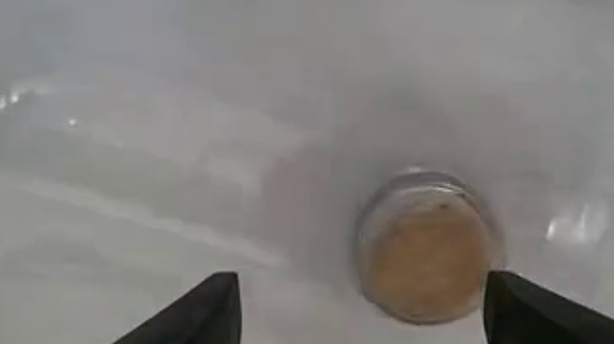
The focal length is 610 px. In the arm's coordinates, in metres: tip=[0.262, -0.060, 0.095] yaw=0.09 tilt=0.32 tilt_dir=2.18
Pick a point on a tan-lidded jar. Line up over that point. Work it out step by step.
Tan-lidded jar: pixel (427, 255)
Spot straight below the gripper: (383, 247)
Offset right in the image ≈ 0.011 m
Offset up in the image ≈ -0.002 m
Image right, in the arm's axes = (cos(yaw), sin(yaw)) = (cos(0.09), sin(0.09)) = (0.996, 0.090)
Image up, in the arm's axes = (-sin(yaw), cos(yaw)) = (-0.090, 0.996)
Move = offset right × image right + offset up × image up = 0.011 × (0.996, 0.090) + (-0.002) × (-0.090, 0.996) = (0.011, -0.001) m
New position = tip + move = (0.262, -0.060) + (0.011, -0.001) = (0.273, -0.061) m
Distance to move = √(0.011² + (-0.001)²) = 0.011 m
Already lined up (within 0.02 m)? 0.011 < 0.02, so yes
